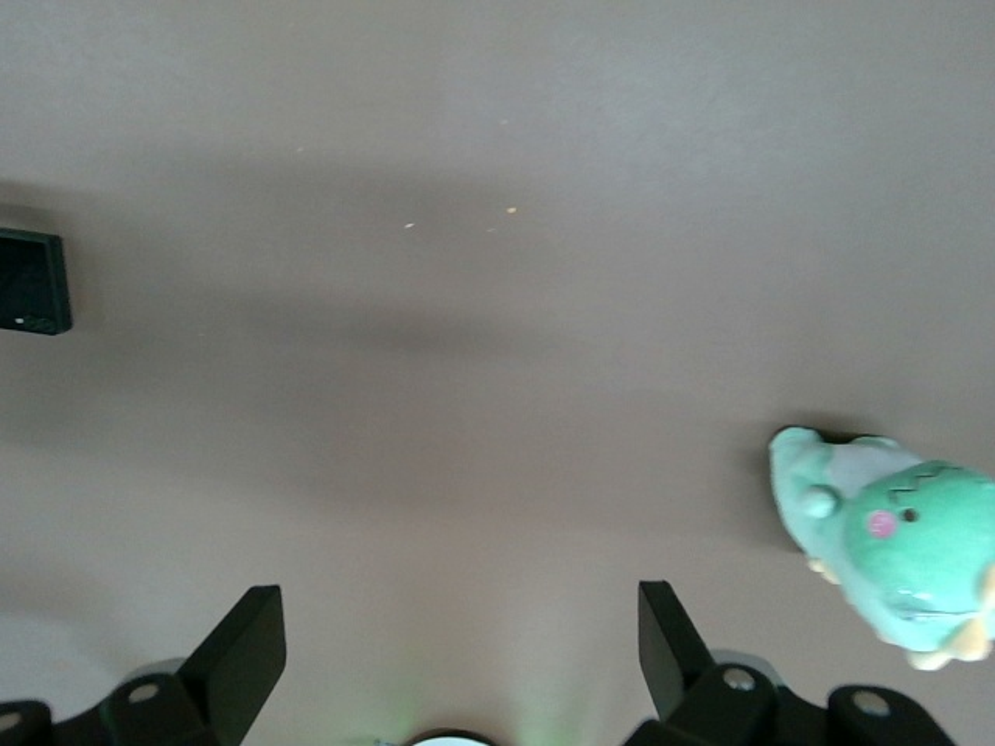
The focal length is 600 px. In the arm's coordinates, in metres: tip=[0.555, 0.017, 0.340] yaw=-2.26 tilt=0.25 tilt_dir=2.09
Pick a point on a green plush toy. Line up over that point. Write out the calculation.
Green plush toy: at (894, 536)
Spot straight below the gripper: (520, 304)
Error right in the image ≈ 0.237 m
Error up in the image ≈ -0.109 m
Image right, in the arm's axes = (cos(yaw), sin(yaw)) = (cos(-2.26), sin(-2.26)) = (-0.636, -0.772)
Image up, in the arm's axes = (-sin(yaw), cos(yaw)) = (0.772, -0.636)
Move = error right * image right + error up * image up = 0.237 * (-0.636, -0.772) + (-0.109) * (0.772, -0.636) = (-0.235, -0.114) m
New position = tip + move = (0.555, 0.017) + (-0.235, -0.114) = (0.320, -0.097) m
Distance to move = sqrt((-0.235)^2 + (-0.114)^2) = 0.261 m
Lined up before the move (within 0.02 m)? 0.261 >= 0.02, so no
